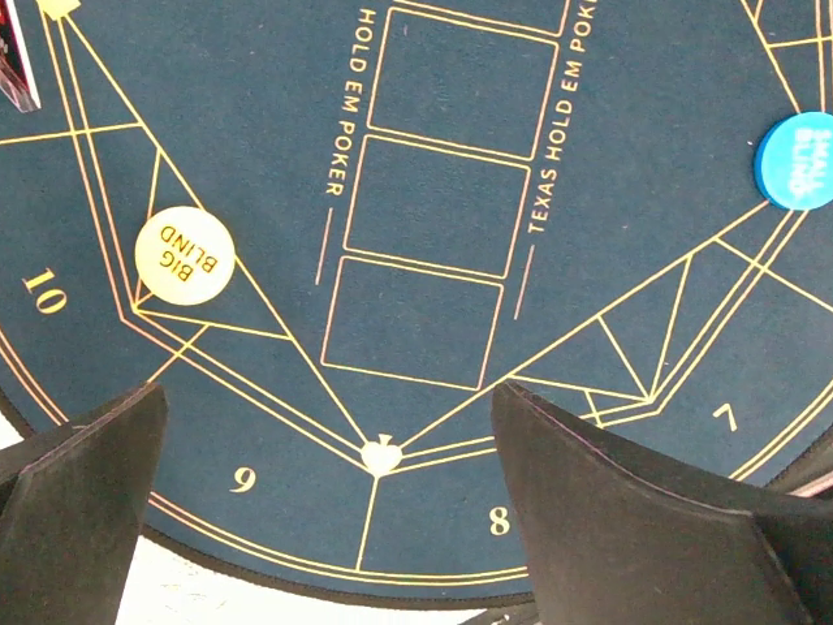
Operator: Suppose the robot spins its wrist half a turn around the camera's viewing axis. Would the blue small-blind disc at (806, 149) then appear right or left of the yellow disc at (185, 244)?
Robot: Left.
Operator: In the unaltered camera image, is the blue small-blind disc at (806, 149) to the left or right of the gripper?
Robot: Right.
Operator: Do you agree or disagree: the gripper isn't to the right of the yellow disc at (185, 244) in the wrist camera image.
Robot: Disagree.
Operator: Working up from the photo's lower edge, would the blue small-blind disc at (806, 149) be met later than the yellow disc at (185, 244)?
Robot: Yes.
